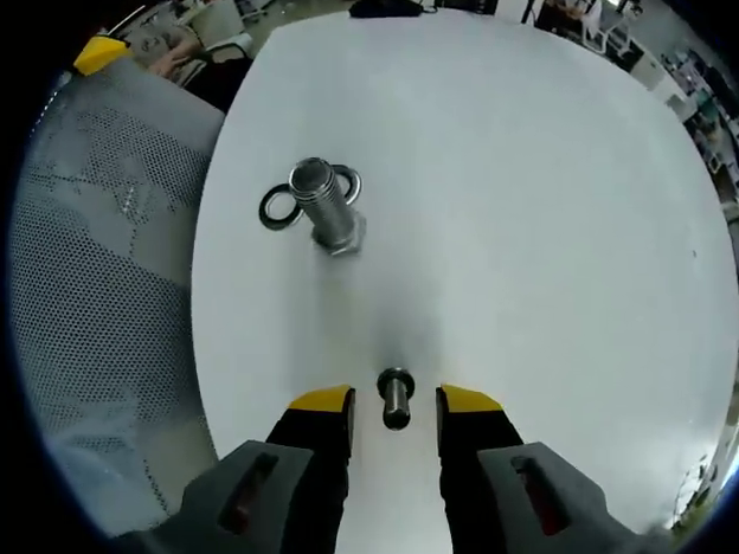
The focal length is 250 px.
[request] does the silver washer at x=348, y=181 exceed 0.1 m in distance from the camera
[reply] yes
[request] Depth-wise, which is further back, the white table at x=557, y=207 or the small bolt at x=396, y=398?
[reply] white table
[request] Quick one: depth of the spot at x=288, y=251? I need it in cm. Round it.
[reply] 16
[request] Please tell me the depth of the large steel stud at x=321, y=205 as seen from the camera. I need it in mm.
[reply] 97
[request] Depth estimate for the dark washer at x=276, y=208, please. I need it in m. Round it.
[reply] 0.16
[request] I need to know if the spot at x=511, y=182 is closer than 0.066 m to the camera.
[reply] no
